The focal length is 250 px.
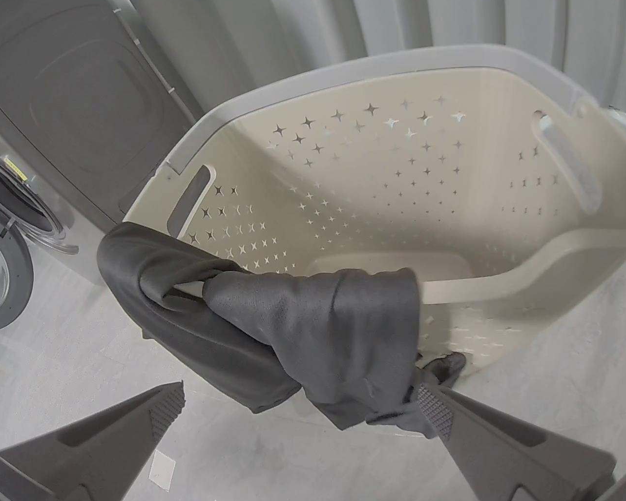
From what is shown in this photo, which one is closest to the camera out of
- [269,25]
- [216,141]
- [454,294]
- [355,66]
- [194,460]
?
[454,294]

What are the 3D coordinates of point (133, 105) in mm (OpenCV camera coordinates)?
(-386, -323, 430)

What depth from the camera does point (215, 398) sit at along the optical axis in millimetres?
427

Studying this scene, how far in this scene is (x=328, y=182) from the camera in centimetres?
37.8

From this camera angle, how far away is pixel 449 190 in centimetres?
33.6

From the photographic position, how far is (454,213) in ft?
1.192

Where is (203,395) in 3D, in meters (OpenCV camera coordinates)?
(-0.216, 0.293, 0.436)

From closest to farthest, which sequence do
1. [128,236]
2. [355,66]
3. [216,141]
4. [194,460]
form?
1. [128,236]
2. [355,66]
3. [216,141]
4. [194,460]

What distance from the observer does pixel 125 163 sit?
0.426 m

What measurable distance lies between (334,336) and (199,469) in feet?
1.550

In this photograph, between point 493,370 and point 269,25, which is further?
point 269,25

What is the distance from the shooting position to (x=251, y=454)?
0.346 metres

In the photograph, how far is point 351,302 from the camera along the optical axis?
0.120m

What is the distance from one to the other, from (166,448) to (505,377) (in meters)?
0.632

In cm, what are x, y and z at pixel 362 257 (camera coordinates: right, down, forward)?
(9.9, 1.4, 50.2)

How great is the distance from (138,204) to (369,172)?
29.2 centimetres

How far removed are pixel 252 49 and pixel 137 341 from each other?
2.833ft

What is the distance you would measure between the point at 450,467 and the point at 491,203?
0.365m

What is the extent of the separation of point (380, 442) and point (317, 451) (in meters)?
0.097

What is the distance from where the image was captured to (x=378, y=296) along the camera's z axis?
0.117 metres

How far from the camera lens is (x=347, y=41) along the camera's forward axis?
548mm

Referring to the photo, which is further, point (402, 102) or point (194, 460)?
point (194, 460)
